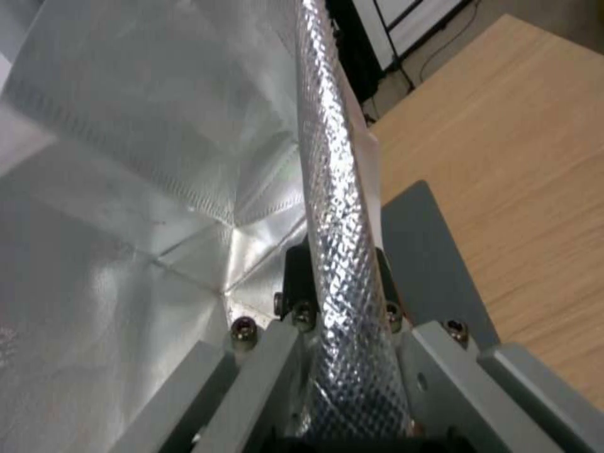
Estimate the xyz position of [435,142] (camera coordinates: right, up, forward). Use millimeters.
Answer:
(219, 107, 508)

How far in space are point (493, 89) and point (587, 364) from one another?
1.165 feet

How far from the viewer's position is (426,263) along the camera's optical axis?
0.385 meters

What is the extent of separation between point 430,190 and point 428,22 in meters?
2.453

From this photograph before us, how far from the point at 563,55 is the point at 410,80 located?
2.136 meters

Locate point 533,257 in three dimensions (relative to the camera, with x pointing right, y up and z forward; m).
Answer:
(0.226, -0.021, 0.299)

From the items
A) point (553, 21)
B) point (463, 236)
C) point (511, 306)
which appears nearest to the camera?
point (511, 306)

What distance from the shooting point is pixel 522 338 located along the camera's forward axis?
26.9 centimetres

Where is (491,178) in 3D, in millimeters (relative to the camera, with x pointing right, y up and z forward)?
(238, 48, 386)

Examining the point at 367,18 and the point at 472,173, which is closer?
the point at 472,173

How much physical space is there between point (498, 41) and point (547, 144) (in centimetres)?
25.7

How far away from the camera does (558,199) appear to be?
31.2 cm

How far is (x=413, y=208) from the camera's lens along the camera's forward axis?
45.7cm

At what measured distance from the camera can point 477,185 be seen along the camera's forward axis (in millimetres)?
396

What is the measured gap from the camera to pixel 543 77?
41.8cm

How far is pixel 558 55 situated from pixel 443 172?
0.190 meters

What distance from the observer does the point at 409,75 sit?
2.426 m

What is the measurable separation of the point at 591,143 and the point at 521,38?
0.826 feet

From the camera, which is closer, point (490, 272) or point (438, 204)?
point (490, 272)

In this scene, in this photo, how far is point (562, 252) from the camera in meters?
0.283

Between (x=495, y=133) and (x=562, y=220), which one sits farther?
(x=495, y=133)

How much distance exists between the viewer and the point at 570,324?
250 mm

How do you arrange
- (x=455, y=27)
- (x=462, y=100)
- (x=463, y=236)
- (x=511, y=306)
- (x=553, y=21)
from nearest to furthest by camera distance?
1. (x=511, y=306)
2. (x=463, y=236)
3. (x=462, y=100)
4. (x=553, y=21)
5. (x=455, y=27)
